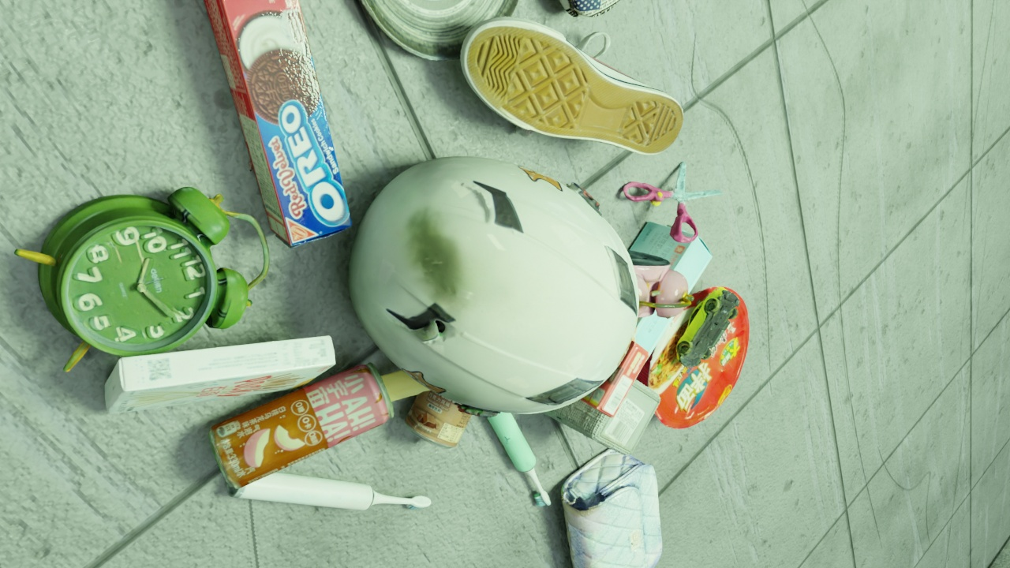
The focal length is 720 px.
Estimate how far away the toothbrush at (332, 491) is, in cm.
70.3
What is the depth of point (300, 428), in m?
0.598
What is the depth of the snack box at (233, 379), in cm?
57.1
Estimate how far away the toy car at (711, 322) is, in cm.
86.5
